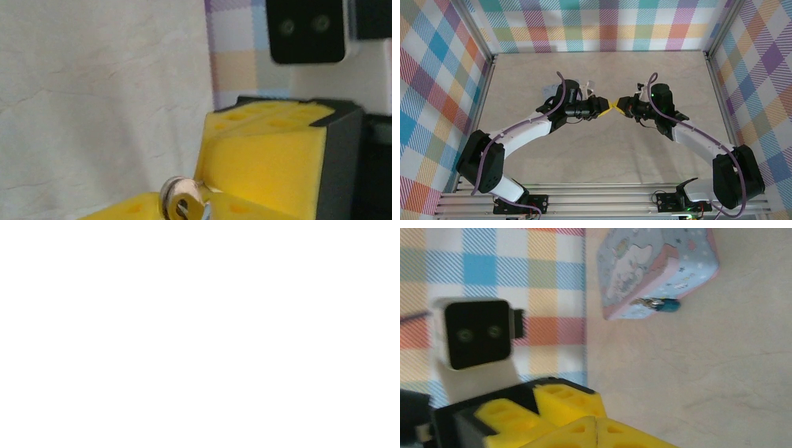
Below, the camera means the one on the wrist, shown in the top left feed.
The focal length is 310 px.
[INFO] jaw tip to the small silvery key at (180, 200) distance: 0.9 centimeters
